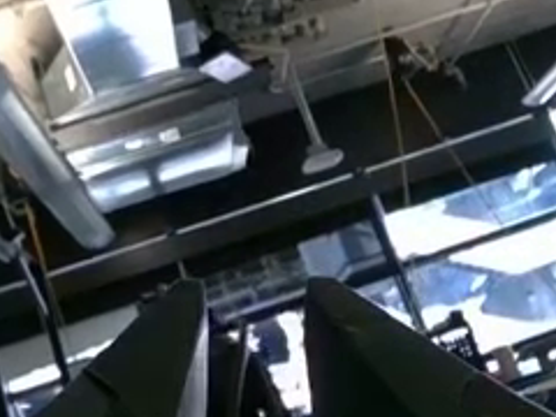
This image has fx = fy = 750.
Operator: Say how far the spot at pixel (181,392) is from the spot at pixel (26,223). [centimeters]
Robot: Approximately 411.4 cm
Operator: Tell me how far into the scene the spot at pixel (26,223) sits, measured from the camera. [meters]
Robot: Approximately 3.955 m
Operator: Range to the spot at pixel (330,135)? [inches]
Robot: Approximately 176.7 in
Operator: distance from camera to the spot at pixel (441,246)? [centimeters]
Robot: Approximately 436.5 cm
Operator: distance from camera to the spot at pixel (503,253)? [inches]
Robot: Approximately 173.3 in
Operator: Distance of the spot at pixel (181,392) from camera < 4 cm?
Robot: No
